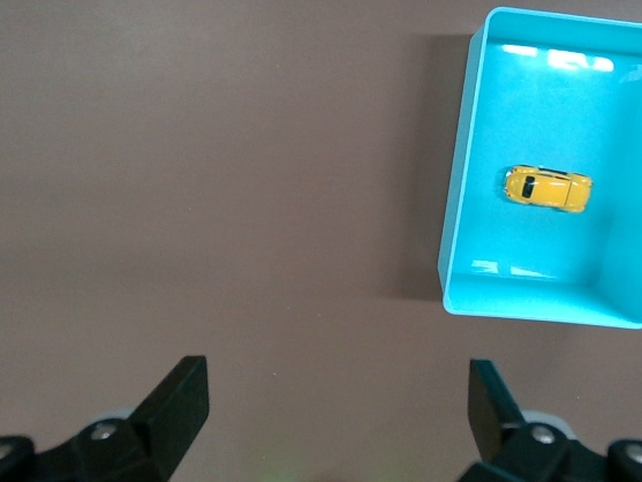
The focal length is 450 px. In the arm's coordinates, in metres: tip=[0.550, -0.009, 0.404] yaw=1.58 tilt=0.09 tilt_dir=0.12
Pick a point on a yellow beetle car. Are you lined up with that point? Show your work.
Yellow beetle car: pixel (528, 185)
Spot straight below the gripper: (356, 188)
Error right in the image ≈ 0.206 m
Error up in the image ≈ 0.007 m
Image right, in the arm's axes = (cos(yaw), sin(yaw)) = (cos(1.58), sin(1.58)) = (-0.009, 1.000)
Image up, in the arm's axes = (-sin(yaw), cos(yaw)) = (-1.000, -0.009)
Move = error right × image right + error up × image up = 0.206 × (-0.009, 1.000) + 0.007 × (-1.000, -0.009) = (-0.009, 0.206) m
Goal = tip + move = (0.550, -0.009) + (-0.009, 0.206) = (0.541, 0.197) m
Distance to move = √((-0.009)² + 0.206²) = 0.206 m
Lined up (within 0.02 m)? 0.206 ≥ 0.02, so no
